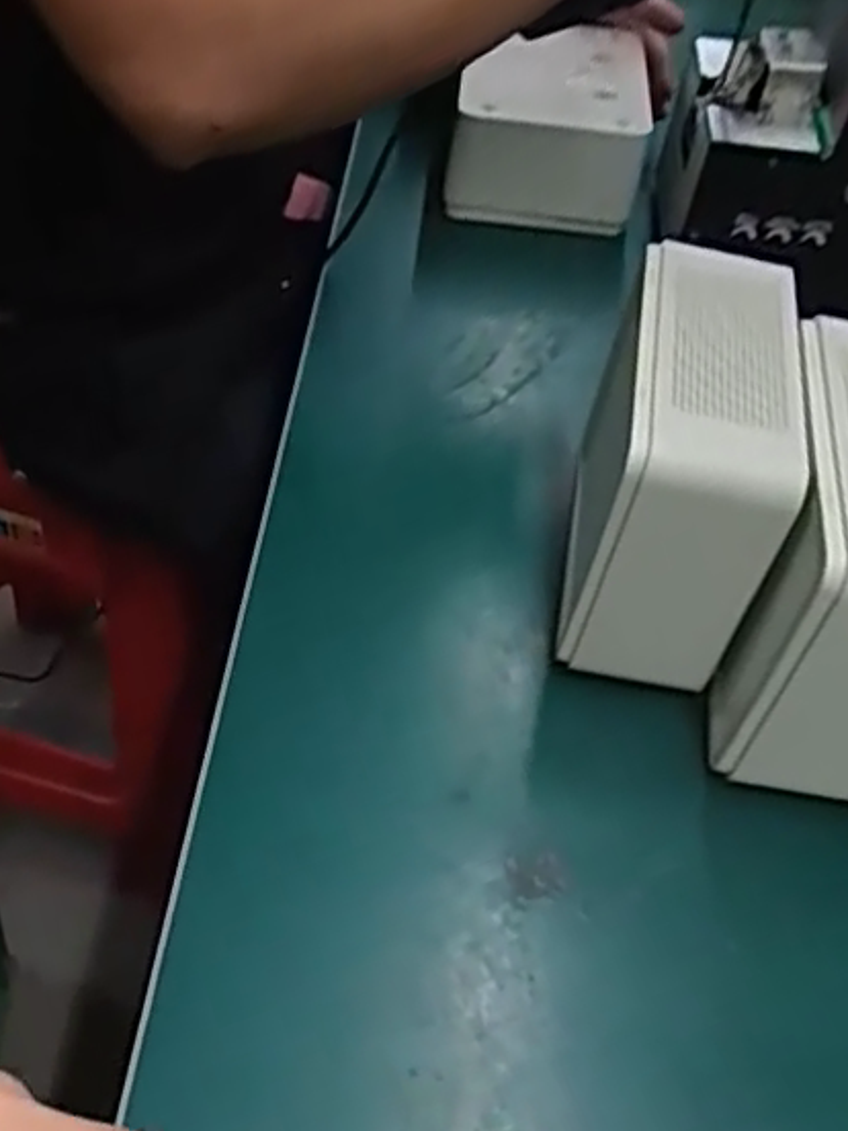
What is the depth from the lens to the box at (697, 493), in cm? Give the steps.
Edges: (743, 257), (646, 683)
True size across the view ~ 16.0 cm
Size in pixels = sqrt((743 - 646)**2 + (683 - 257)**2) = 437 px
Focal length ~ 1160 px
Depth = focal length * true size / size in pixels = 1160 * 16.0 / 437 = 42.5 cm
